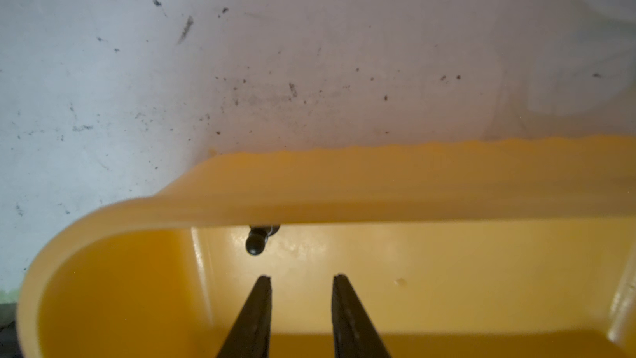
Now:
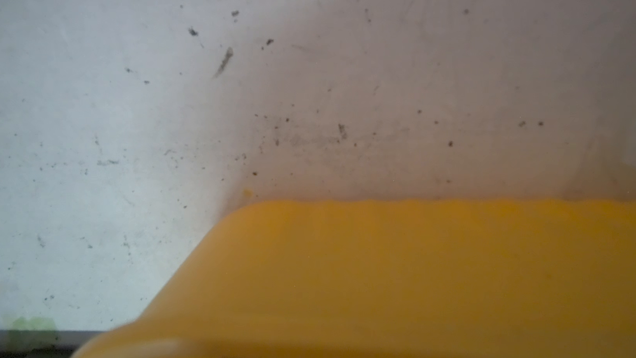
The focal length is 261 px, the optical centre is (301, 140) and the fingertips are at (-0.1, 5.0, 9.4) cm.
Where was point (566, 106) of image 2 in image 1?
[477, 61]
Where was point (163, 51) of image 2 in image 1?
[130, 20]
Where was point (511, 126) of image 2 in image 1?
[434, 80]
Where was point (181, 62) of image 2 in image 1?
[147, 30]
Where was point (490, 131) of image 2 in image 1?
[417, 85]
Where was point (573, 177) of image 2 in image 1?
[489, 123]
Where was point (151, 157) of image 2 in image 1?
[122, 121]
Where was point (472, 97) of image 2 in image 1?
[400, 55]
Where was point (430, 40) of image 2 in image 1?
[361, 5]
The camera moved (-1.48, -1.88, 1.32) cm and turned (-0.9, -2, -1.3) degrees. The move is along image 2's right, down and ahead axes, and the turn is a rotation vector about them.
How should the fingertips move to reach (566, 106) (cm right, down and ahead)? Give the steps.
Match in image 1: (477, 61)
Lens distortion: small
Corrected for the turn = (477, 61) rotated by (0.9, 2, 1.3) degrees = (493, 59)
Shift in x = 493 − 566 = -73 px
Pixels from centre = 493 − 301 = 192 px
Depth = (focal length × move right − pixels from centre × move ahead) / shift = (261 × (-1.48) − 192 × 1.32) / (-73) = (-386.28 − 253.44) / (-73) = -639.72 / (-73) = 8.8 cm
Right of the camera = (x − centre x) × depth / focal length = (566 − 301) × 8.8 / 261 = 8.9 cm
Down from the camera = (y − centre y) × depth / focal length = (106 − 140) × 8.8 / 261 = -1.1 cm
Offset = (right, down, depth) − fingertips = (8.9, -1.1, 8.8) − (-0.1, 5.0, 9.4) = (9.0, -6.1, -0.6) cm
Between the fingers? no
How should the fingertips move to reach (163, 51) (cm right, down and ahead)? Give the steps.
Match in image 1: (130, 20)
Lens distortion: small, but non-square pixels can throw off triangulation
Estimated depth ≈ 9.6 cm
Right of the camera ≈ -5.1 cm
Down from the camera ≈ -3.1 cm
Offset = (right, down, depth) − fingertips = (-5.1, -3.1, 9.6) − (-0.1, 5.0, 9.4) = (-5.0, -8.1, 0.2) cm
Between the fingers? no
